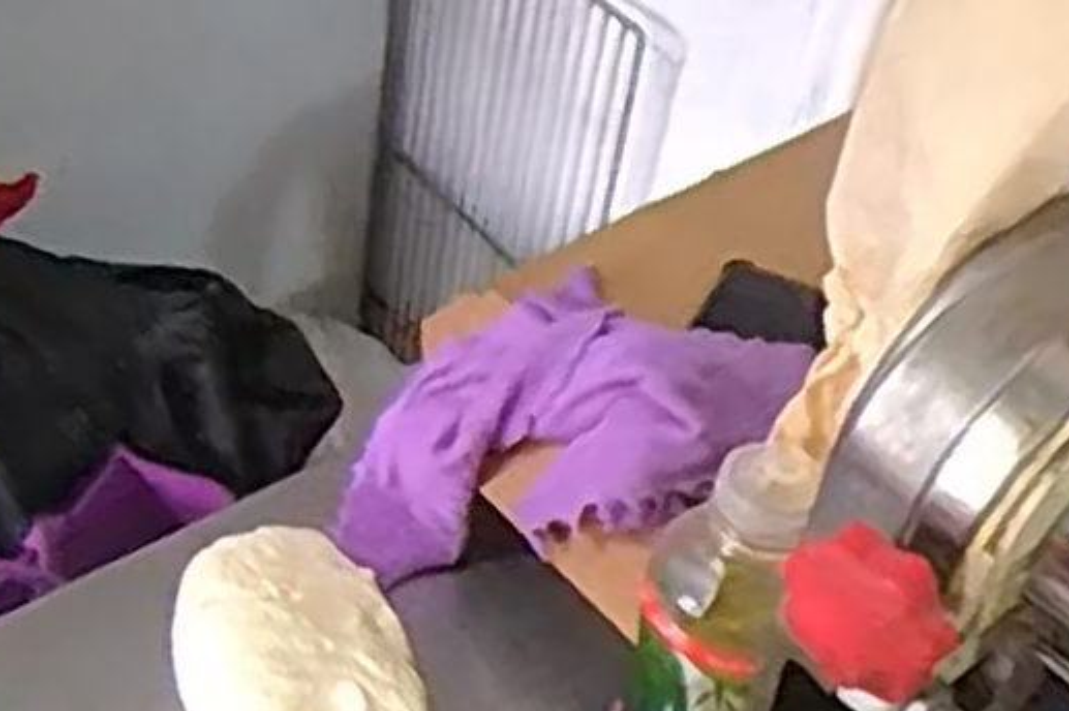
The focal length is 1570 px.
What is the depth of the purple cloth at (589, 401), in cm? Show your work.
Edges: (385, 587), (781, 344)
True span ≈ 23.5 cm
Apparent span = √((781 - 385)² + (587 - 344)²) = 465 px
Depth = focal length · true span / apparent span = 1570 · 23.5 / 465 = 79.3 cm
